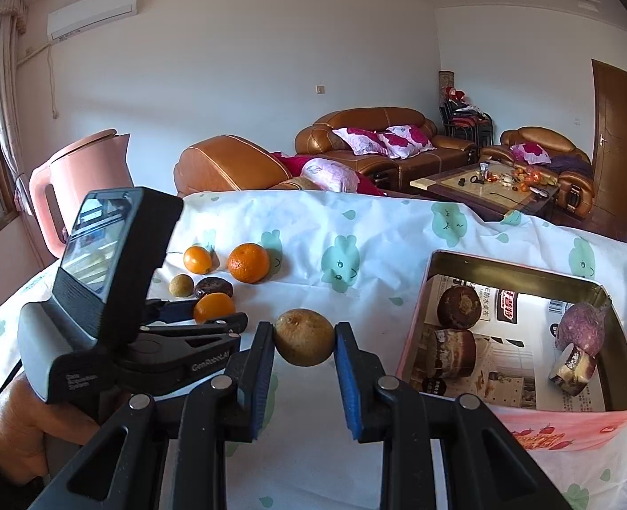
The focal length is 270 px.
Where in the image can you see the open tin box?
(520,431)

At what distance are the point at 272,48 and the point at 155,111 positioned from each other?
124.8cm

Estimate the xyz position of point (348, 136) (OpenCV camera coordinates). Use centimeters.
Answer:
(32.4, -107.2, 231.2)

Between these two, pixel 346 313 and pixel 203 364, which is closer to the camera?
pixel 203 364

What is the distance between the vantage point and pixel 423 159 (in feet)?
7.834

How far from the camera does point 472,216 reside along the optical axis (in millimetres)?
261

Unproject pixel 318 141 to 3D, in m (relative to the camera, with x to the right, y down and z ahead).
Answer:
(0.054, -1.052, 2.381)

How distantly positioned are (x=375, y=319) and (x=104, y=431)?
0.216 m

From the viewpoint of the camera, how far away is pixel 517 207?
1.182 meters

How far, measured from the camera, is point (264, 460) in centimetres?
13.2

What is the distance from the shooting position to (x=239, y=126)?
7.324 feet

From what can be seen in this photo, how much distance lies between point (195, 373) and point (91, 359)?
60mm

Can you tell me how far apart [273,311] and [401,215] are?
0.163 m

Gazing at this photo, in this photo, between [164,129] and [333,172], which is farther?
[164,129]

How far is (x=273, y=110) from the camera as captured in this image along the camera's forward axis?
2344 millimetres

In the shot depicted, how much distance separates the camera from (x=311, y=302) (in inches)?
10.22

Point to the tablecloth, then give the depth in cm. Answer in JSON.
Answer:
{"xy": [369, 238], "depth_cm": 28.0}

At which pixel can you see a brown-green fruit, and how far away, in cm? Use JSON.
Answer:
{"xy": [304, 337], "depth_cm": 10.9}

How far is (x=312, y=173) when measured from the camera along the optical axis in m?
1.345

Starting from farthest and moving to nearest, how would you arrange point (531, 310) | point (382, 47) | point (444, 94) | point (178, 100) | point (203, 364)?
point (444, 94) > point (382, 47) > point (178, 100) > point (531, 310) > point (203, 364)
